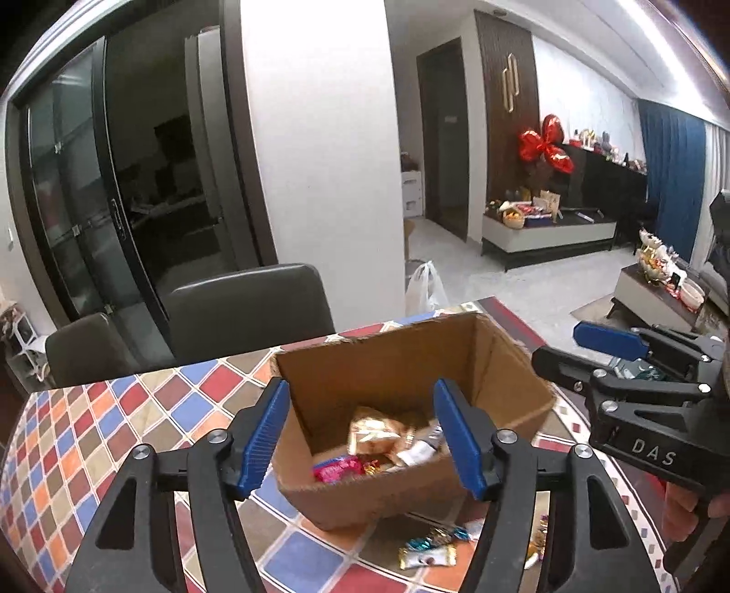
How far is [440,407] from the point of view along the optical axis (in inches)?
4.18

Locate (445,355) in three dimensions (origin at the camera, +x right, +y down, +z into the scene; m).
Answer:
(0.099, 0.053, 0.319)

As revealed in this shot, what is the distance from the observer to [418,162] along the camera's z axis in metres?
3.06

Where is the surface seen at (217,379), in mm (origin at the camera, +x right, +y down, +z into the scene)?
(-257, 123, 443)

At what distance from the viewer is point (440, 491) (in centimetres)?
21.8

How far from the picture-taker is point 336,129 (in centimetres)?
94.5

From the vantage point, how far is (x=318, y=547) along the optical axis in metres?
0.22

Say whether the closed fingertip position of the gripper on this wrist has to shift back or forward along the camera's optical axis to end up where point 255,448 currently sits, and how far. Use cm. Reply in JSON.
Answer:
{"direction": "back", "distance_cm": 5.4}

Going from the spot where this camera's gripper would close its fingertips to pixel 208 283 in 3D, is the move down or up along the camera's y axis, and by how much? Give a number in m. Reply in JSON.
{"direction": "up", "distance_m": 0.092}

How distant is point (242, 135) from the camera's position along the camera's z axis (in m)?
0.86

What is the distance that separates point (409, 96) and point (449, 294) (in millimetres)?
2614

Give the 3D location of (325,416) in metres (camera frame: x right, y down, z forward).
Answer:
(-0.045, 0.133, 0.332)

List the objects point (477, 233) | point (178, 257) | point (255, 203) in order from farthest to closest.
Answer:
point (477, 233)
point (178, 257)
point (255, 203)

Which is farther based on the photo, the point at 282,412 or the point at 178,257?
the point at 178,257

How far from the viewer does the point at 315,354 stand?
279 millimetres

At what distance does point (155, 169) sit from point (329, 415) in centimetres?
193.7

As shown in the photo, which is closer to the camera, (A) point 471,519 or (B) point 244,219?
(A) point 471,519

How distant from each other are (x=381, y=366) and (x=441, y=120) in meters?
3.06

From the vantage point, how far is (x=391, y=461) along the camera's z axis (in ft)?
0.98

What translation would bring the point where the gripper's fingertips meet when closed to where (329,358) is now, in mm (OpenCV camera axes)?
(-33, 14, 154)

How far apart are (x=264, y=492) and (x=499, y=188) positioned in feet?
8.33

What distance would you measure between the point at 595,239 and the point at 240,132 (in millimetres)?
3257

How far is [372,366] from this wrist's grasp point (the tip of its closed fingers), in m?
0.17

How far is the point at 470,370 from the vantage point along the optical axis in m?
0.34

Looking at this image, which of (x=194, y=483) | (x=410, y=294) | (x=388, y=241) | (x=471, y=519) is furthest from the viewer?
(x=410, y=294)

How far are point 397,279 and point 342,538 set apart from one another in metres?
1.27

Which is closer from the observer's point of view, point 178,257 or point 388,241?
point 388,241
